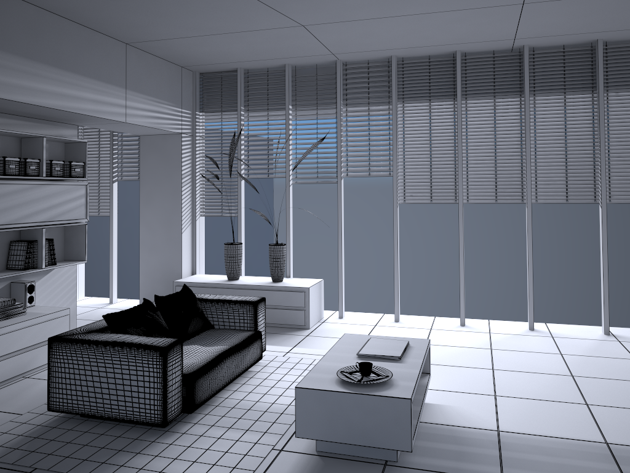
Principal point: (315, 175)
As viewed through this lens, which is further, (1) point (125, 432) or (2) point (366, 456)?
(1) point (125, 432)

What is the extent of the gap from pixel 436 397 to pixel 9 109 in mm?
4242

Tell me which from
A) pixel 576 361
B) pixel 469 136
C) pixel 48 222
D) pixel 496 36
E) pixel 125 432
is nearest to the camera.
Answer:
pixel 125 432

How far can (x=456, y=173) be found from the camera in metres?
6.15

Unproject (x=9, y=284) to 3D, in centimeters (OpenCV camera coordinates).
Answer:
(-279, 99, 496)

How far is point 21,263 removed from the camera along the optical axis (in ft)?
15.9

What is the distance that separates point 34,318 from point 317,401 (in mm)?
2804

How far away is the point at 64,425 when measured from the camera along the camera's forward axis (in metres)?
3.47

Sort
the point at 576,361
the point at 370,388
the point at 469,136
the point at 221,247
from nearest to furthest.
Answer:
the point at 370,388 < the point at 576,361 < the point at 469,136 < the point at 221,247

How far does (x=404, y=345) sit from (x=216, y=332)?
66.5 inches

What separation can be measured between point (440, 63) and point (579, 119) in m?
1.61

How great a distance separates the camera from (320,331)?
577 centimetres

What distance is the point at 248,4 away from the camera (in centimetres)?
453

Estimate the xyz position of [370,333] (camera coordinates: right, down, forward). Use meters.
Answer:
(0.58, 1.65, 5.68)

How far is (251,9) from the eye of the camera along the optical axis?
4.66 m

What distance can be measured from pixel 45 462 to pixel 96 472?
350 mm

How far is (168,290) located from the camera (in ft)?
22.1

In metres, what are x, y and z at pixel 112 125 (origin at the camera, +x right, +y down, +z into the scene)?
(-2.19, -0.55, 5.87)

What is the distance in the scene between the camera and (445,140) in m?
6.22

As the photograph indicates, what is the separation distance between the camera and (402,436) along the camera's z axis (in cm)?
287

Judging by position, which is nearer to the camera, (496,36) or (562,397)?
(562,397)

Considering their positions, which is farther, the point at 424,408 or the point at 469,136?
the point at 469,136

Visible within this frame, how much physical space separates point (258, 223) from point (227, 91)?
11.9 m
